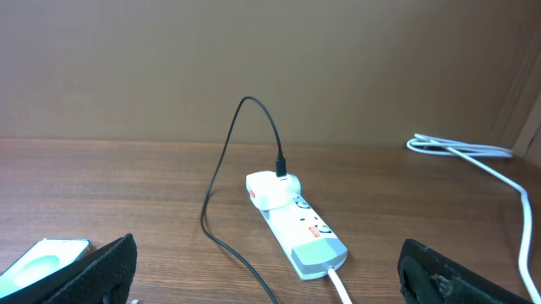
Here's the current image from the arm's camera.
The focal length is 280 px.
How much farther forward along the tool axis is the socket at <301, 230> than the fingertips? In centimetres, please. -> 19.6 centimetres in the pointing direction.
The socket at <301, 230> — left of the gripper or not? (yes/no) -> no
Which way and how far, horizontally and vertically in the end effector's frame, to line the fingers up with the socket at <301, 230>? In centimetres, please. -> Move the gripper 4.0 centimetres right and 15.9 centimetres down.
